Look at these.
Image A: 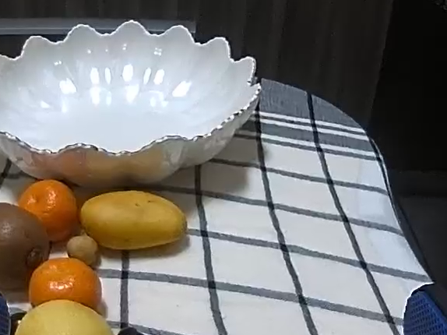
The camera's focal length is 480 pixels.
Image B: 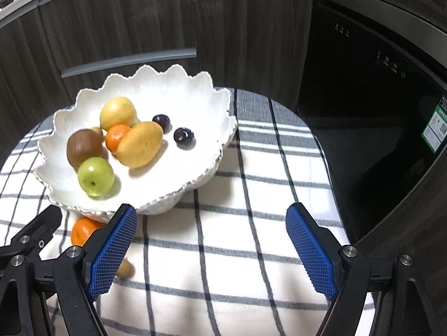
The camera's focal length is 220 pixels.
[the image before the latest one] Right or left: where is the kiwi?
left
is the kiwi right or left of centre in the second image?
left
